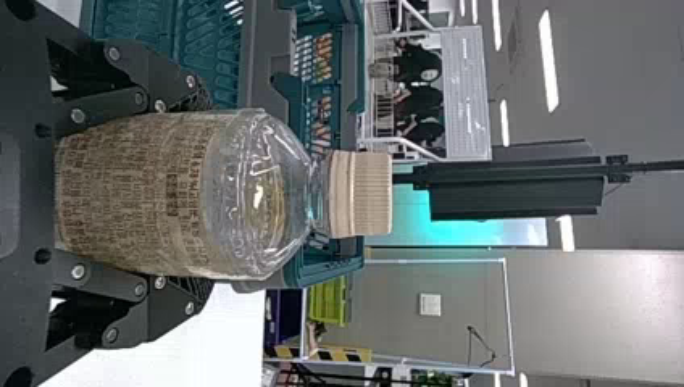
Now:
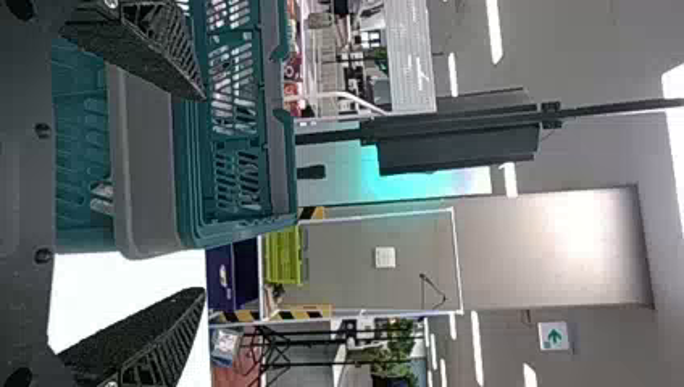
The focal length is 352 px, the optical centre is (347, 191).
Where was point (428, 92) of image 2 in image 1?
[483, 140]
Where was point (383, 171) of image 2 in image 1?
[435, 216]
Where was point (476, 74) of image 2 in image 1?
[530, 122]
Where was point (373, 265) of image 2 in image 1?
[417, 312]
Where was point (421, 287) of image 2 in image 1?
[469, 341]
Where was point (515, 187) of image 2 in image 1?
[572, 241]
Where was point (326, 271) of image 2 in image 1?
[368, 314]
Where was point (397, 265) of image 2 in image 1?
[443, 314]
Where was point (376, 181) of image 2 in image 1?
[426, 225]
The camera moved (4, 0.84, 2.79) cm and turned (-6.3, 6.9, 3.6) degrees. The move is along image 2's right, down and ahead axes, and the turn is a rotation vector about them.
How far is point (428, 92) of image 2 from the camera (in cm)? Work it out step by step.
Same point in image 1: (483, 140)
Lens distortion: small
Without the rotation = (483, 140) rotated by (6.3, -6.9, -3.6) degrees = (434, 95)
Shift in x = 434 − 428 = 6 px, too small to triangulate
Depth ≈ 156.2 cm
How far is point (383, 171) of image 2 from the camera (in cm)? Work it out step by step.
Same point in image 1: (435, 216)
Lens distortion: small
Without the rotation = (435, 216) rotated by (6.3, -6.9, -3.6) degrees = (391, 173)
Shift in x = 391 − 383 = 8 px, too small to triangulate
Depth ≈ 163.8 cm
